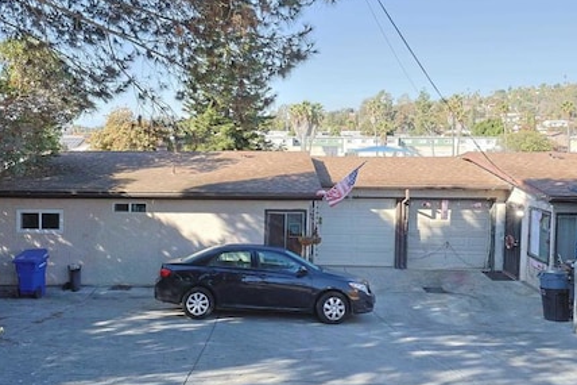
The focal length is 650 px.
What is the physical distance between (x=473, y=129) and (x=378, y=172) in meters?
60.3

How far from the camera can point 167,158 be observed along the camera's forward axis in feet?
67.4

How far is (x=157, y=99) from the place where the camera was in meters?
9.78

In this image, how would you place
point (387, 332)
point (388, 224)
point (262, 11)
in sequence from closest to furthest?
1. point (262, 11)
2. point (387, 332)
3. point (388, 224)

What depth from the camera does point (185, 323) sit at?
12.2 metres

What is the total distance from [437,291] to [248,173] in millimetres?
6186

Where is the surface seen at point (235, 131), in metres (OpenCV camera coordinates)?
(-2.46, -2.81, 30.34)

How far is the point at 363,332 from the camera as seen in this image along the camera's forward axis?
38.5 ft

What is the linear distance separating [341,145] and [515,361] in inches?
1809

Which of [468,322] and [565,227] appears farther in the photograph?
[565,227]

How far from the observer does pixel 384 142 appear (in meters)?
46.5

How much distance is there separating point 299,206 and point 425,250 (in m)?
5.35

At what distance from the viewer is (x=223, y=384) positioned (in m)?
7.57

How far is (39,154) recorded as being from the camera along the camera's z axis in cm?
1626

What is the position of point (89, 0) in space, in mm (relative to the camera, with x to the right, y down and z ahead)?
(-2795, -2692, 9278)

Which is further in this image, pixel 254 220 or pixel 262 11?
pixel 254 220

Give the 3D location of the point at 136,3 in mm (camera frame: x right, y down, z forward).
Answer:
(-2094, -2606, 9099)

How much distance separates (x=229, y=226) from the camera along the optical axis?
1699 centimetres

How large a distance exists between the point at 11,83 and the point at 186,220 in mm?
5506

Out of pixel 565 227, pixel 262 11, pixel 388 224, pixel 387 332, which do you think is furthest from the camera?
pixel 388 224

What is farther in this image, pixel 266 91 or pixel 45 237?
pixel 45 237

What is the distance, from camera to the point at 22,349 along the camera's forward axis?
9.38 m

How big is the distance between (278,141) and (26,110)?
4203 cm
